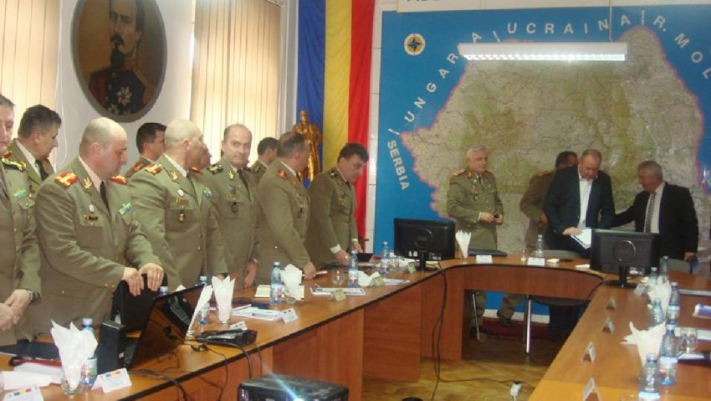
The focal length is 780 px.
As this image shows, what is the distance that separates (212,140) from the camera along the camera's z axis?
6641 mm

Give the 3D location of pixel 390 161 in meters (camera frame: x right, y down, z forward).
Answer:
(0.35, -0.39, 7.78)

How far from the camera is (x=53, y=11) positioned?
495cm

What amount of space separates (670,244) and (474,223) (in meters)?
1.54

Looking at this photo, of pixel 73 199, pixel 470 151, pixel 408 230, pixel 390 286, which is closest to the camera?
pixel 73 199

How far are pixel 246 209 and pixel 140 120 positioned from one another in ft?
5.52

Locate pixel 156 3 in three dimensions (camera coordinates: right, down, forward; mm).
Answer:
(-1508, -1493, 5902)

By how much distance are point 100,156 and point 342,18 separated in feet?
16.9

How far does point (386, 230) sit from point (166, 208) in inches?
165

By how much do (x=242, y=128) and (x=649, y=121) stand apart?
168 inches

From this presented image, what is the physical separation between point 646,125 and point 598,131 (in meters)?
0.41

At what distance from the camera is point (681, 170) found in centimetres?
689

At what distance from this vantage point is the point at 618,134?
7055 millimetres

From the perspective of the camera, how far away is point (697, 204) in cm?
686

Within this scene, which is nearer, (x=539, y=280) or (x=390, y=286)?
(x=390, y=286)

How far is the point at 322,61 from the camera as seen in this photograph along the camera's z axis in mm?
8008

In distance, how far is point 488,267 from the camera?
5.71 m

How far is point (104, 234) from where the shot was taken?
3.14m

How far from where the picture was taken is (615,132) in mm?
7062

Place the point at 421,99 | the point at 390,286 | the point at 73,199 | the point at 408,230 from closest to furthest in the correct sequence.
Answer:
the point at 73,199
the point at 390,286
the point at 408,230
the point at 421,99

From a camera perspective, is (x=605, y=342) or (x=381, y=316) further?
(x=381, y=316)

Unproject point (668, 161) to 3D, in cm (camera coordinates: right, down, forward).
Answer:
(279, -34, 693)

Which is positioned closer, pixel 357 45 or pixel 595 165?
pixel 595 165
